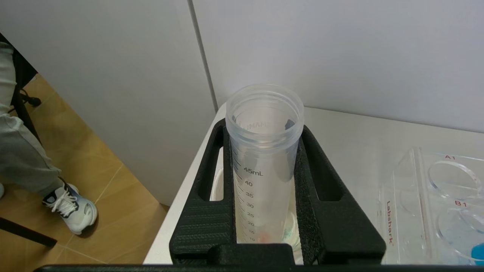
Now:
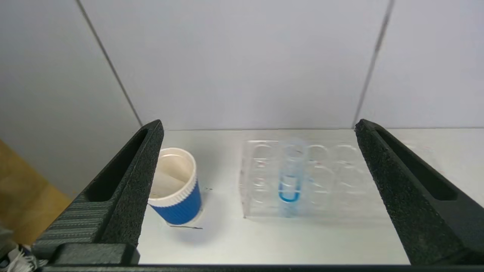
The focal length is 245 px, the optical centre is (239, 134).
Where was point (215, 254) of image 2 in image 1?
out of view
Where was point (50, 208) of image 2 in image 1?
[95, 152]
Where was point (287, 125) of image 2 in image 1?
[437, 121]
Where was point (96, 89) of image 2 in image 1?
[155, 26]
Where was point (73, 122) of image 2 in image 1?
[120, 69]
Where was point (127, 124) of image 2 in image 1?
[189, 82]
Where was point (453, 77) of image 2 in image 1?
out of view
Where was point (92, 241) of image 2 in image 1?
on the gripper
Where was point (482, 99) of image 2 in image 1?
out of view
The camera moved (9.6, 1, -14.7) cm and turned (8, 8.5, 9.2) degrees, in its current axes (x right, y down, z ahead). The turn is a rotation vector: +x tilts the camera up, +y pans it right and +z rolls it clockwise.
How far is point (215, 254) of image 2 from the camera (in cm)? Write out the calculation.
Same point in image 1: out of view, so can't triangulate
Depth by eye ~ 31.8 cm
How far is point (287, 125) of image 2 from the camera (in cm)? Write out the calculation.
Same point in image 1: (437, 121)
Lens distortion: small
Without the rotation = (437, 121) rotated by (-8, -8.5, -9.2) degrees = (381, 129)
Parallax in x = 381 - 287 = 94 px
Pixels from centre = 381 - 239 = 142 px
Depth = (focal length * move right - pixels from centre * move ahead) / parallax = (245 * 9.6 - 142 * (-14.7)) / 94 = (2352 - (-2087.4)) / 94 = 4439.4 / 94 = 47.2 cm
